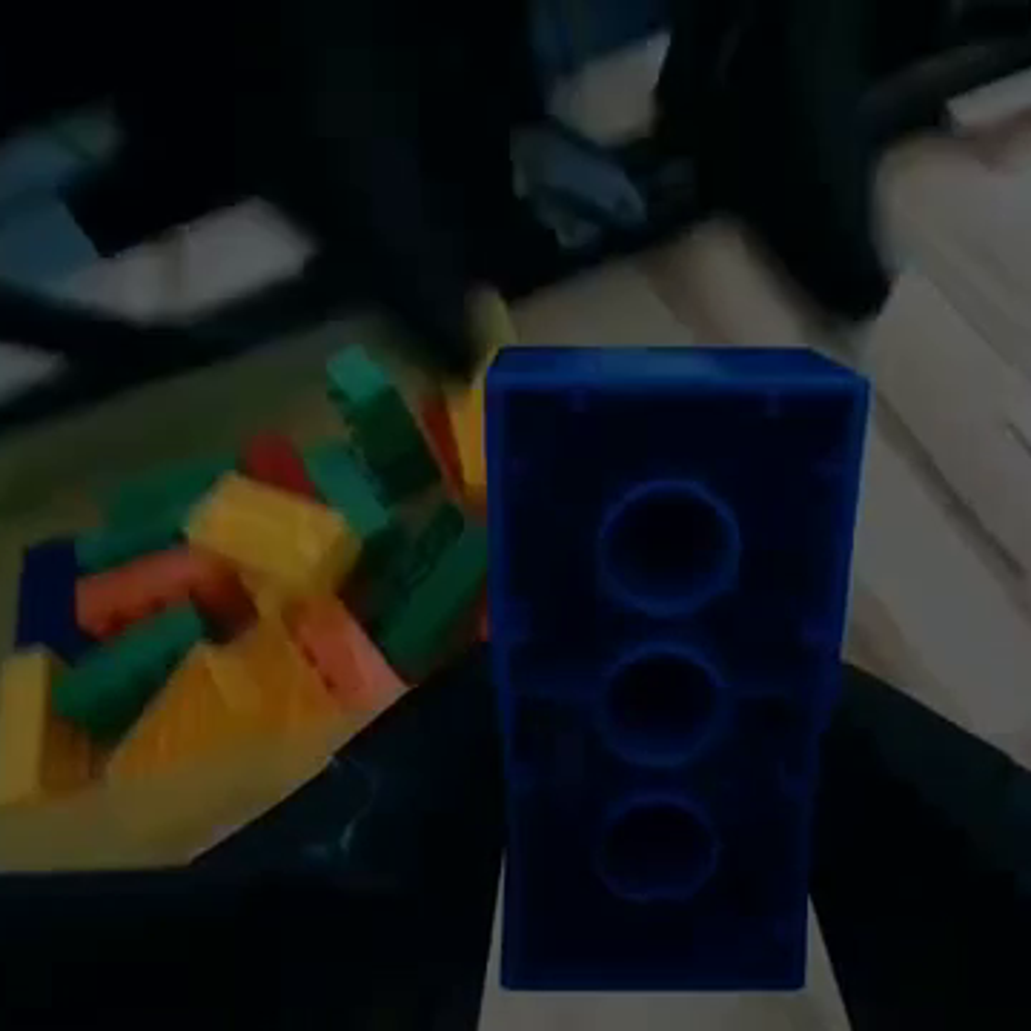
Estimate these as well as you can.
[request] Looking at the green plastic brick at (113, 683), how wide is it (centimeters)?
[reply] 2.8cm wide.
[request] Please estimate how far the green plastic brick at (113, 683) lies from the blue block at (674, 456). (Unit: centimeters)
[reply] Looks like 34.0cm.
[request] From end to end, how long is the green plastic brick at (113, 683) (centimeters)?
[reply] I'd say 6.1cm.
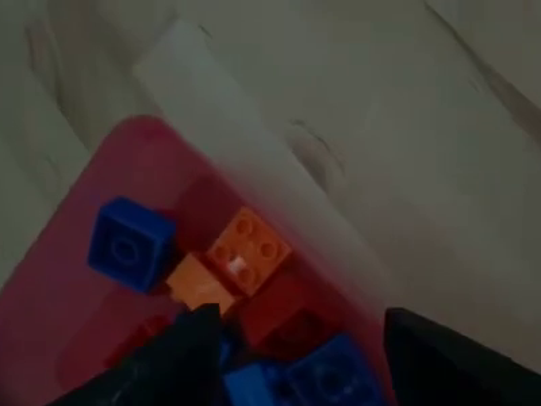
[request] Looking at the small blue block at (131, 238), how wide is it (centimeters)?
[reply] 3.6cm wide.
